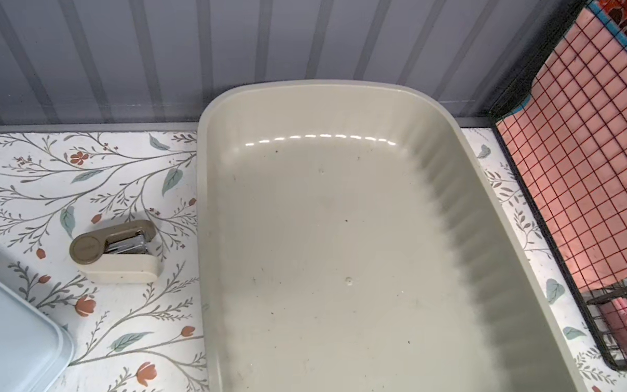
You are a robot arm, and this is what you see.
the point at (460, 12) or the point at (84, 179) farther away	point at (460, 12)
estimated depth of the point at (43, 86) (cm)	34
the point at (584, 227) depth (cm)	37
